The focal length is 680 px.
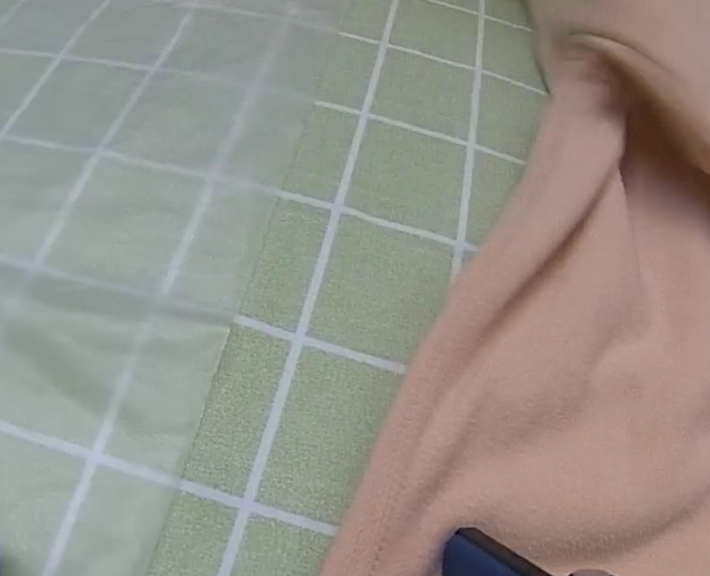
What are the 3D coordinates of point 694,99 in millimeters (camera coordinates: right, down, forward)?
(128, -72, 224)

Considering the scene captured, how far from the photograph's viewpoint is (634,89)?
9.40 inches

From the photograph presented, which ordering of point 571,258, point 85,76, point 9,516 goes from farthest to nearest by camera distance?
point 85,76 > point 571,258 > point 9,516

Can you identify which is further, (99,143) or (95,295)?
(99,143)

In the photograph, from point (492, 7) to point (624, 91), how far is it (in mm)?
80

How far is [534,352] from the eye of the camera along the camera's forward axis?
0.578ft

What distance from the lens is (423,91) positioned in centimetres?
24.3

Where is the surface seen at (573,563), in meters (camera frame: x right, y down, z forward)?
(0.056, 0.064, 0.150)

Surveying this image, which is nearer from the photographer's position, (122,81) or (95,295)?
(95,295)

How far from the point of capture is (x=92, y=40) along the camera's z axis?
0.234 m

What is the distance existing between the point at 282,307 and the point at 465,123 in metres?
0.105

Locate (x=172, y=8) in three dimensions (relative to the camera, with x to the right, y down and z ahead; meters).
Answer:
(-0.068, -0.115, 0.252)

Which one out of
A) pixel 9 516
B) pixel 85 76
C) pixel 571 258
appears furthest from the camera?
pixel 85 76

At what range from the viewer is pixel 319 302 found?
7.20 inches

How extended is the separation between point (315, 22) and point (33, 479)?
0.660 ft

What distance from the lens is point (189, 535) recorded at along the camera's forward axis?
0.142 m

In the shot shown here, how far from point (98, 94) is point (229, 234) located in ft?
0.256

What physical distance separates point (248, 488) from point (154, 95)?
140 millimetres

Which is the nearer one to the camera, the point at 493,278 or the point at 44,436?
the point at 44,436

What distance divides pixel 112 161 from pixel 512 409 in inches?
5.44

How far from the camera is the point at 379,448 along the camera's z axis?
0.512 feet

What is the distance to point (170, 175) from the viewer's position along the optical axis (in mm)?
200

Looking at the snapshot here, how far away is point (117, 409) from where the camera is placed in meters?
0.155
